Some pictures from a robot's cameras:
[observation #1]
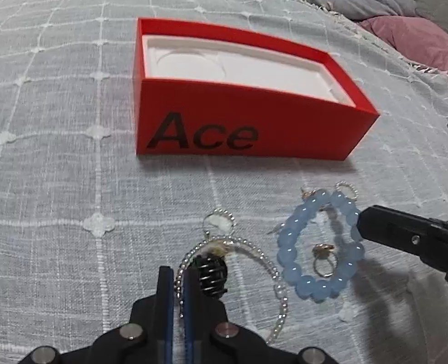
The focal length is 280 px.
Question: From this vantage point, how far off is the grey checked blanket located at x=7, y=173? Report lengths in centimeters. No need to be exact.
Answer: 14 cm

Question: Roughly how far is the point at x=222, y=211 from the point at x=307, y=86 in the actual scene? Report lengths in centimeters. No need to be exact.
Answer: 13 cm

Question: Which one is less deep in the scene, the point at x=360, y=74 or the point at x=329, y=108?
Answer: the point at x=329, y=108

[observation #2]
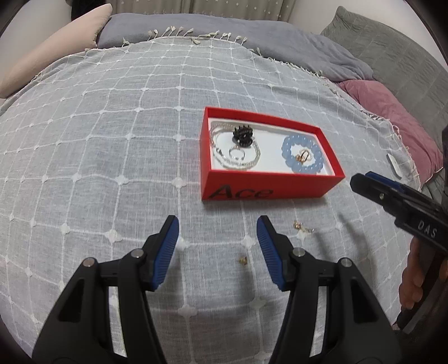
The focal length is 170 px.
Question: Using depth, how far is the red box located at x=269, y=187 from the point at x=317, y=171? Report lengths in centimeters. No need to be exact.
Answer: 8 cm

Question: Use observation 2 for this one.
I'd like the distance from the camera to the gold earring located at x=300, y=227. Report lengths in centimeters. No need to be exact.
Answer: 19 cm

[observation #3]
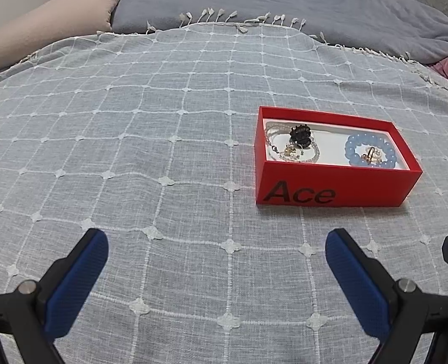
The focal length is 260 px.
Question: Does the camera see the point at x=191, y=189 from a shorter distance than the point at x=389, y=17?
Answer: yes

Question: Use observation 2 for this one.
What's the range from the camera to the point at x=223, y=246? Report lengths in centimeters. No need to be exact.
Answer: 17 cm

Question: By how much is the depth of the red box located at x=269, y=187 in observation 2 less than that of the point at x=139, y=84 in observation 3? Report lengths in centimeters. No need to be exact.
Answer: 25 cm

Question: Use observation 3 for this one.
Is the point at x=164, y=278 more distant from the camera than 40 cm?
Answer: no

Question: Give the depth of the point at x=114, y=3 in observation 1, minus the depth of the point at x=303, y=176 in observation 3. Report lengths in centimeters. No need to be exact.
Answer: 10 cm

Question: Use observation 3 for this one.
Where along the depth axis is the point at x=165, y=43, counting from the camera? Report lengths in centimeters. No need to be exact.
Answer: 59 cm

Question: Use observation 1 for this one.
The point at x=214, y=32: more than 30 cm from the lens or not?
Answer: no

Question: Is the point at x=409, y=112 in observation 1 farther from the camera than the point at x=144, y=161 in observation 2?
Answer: yes

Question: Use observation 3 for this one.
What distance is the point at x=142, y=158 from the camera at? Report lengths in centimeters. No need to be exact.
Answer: 30 cm

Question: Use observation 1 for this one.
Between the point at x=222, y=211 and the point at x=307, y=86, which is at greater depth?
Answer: the point at x=307, y=86

